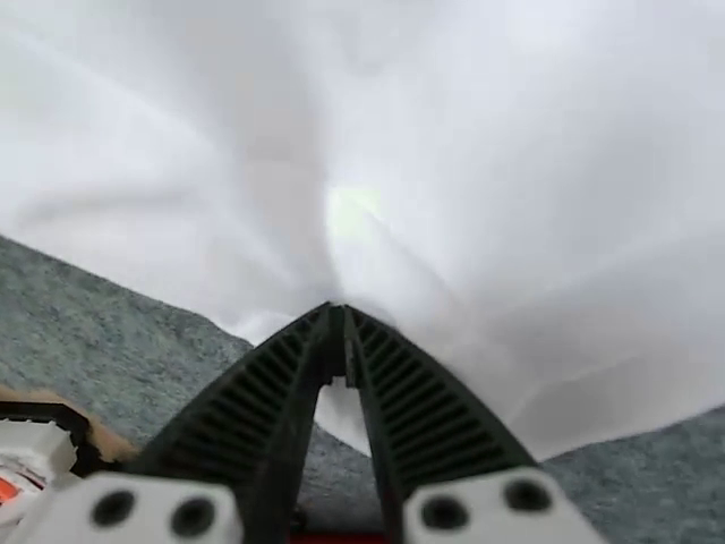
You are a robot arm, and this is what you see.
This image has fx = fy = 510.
Q: I'd like the distance from the camera to the surface at (463,443).
A: 88 mm
Q: If I'm looking through this camera, how far away is the surface at (271,171)?
A: 117 mm
Q: distance from the surface at (463,443) to the surface at (548,415)?
A: 67 mm
